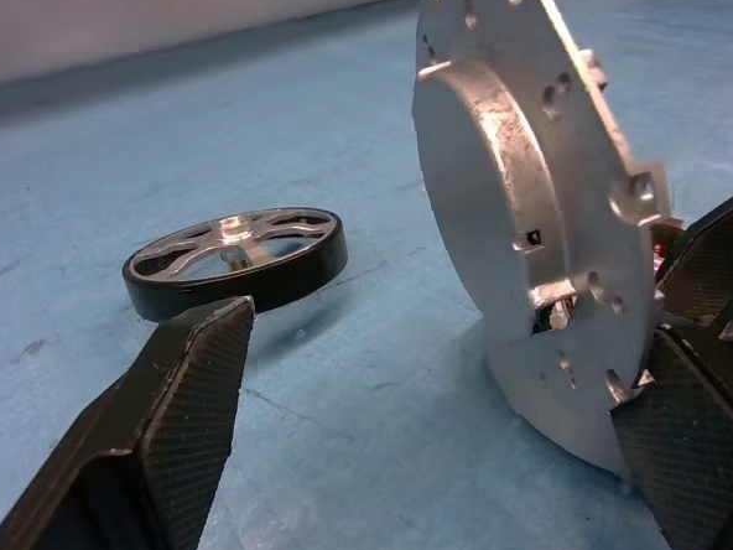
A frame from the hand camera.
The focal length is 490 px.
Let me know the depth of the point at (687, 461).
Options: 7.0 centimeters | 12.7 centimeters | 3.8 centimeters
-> 7.0 centimeters
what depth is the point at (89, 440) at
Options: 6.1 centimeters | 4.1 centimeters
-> 6.1 centimeters
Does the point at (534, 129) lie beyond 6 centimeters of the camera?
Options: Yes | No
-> Yes
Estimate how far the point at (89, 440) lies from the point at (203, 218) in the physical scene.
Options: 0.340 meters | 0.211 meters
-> 0.211 meters
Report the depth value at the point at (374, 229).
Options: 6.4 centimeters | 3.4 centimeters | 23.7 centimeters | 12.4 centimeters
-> 23.7 centimeters
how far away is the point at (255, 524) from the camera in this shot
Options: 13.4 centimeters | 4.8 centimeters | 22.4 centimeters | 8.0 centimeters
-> 13.4 centimeters
